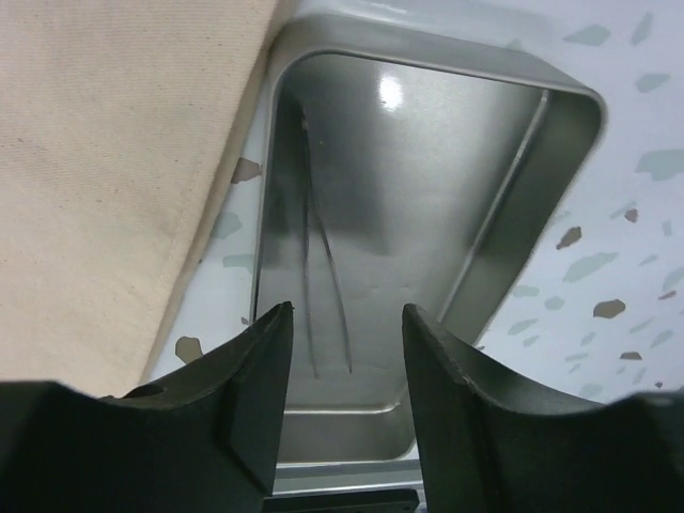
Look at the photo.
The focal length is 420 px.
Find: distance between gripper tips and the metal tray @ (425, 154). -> 6 cm
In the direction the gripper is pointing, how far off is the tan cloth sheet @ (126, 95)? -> 2 cm
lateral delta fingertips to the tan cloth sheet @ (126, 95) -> 6 cm left
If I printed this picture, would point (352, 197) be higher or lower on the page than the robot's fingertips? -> higher
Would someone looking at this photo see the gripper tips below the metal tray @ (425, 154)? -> yes
